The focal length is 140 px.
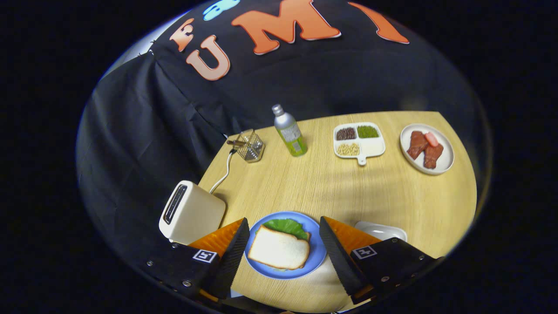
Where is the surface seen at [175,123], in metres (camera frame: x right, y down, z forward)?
(-0.777, -0.321, 0.772)

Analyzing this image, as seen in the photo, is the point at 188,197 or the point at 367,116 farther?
the point at 367,116

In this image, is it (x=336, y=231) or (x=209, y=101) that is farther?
(x=209, y=101)

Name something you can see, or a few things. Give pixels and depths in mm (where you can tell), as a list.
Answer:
- bottle (289, 130): 387 mm
- white plate (445, 168)
- wooden table (349, 192): 315 mm

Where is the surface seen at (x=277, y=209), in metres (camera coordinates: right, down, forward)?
(-0.016, 0.145, 0.366)

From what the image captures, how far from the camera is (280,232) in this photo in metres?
0.28

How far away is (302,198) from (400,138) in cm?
34.4

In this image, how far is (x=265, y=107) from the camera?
69.9 centimetres

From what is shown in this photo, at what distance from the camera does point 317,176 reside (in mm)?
389

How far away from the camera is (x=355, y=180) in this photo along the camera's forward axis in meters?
0.33

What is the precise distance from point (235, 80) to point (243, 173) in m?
0.53

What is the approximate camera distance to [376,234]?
0.21 m

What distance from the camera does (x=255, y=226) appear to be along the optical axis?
0.32 m

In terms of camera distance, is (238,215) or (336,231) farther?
(238,215)

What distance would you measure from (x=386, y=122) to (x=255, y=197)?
541 mm

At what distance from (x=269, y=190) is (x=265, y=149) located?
0.23 m

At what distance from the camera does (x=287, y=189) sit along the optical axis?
0.40 m

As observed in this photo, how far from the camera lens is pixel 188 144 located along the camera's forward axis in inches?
35.00
